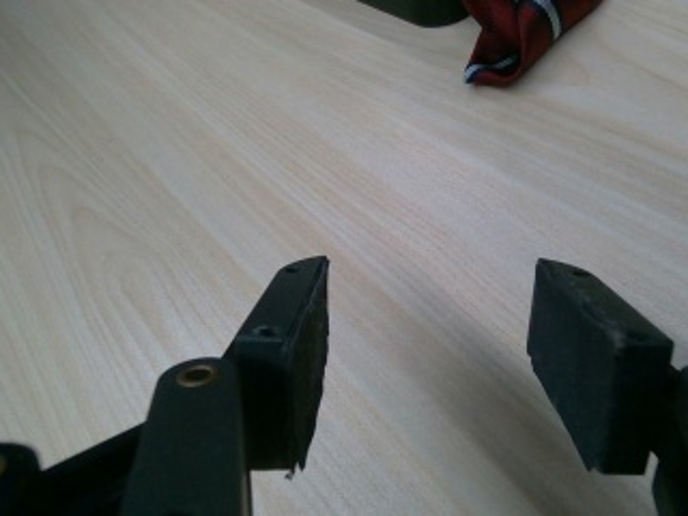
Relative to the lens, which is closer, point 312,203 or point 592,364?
point 592,364

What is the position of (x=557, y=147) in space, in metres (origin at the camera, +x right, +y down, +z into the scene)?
(0.073, -0.038, 0.152)

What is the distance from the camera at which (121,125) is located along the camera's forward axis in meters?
0.240

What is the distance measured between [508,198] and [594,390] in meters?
0.092

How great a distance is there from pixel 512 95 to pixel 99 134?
19.8 centimetres

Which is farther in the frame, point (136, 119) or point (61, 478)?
point (136, 119)

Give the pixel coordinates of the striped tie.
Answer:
(519, 33)

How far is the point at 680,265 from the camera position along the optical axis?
0.124 metres

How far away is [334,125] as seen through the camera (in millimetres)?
191

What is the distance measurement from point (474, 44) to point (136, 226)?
16.0cm

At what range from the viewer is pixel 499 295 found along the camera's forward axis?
0.140 m

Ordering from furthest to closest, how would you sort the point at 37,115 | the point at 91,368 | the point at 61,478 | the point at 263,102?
the point at 37,115 > the point at 263,102 > the point at 91,368 > the point at 61,478

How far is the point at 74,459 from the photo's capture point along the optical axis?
0.067m

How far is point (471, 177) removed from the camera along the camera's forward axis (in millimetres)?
160

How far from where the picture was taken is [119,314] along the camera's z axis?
0.190m

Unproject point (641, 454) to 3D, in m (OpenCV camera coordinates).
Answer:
(0.046, 0.030, 0.068)

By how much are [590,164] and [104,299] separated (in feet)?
0.621

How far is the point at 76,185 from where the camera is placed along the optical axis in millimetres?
233
